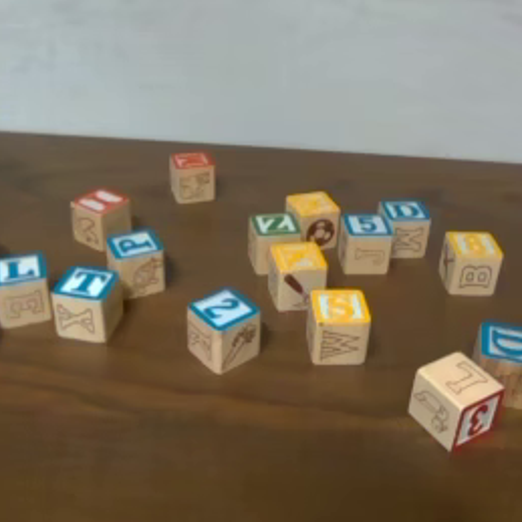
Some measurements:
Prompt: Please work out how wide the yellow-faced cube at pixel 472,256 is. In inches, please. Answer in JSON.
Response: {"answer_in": 1.4}

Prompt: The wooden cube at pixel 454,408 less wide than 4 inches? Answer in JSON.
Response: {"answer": true}

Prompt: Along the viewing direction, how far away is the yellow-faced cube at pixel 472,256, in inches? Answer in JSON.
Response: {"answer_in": 15.9}

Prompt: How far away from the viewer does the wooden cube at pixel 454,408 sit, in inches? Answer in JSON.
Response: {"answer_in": 11.8}

